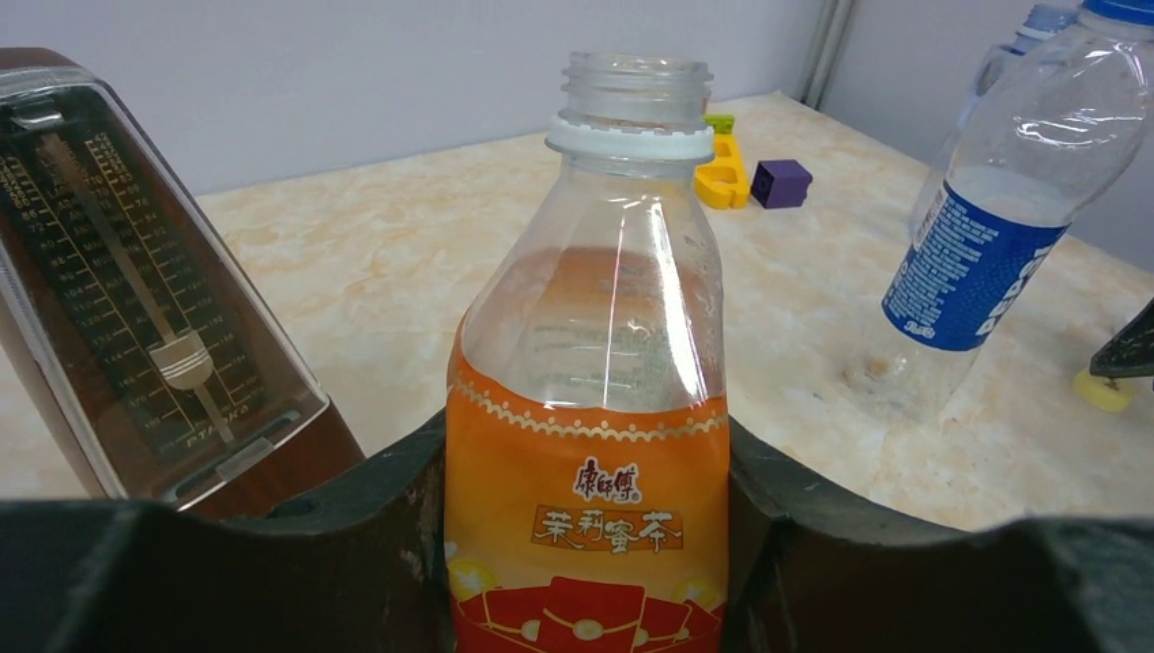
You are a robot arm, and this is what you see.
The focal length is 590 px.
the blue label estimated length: 7 cm
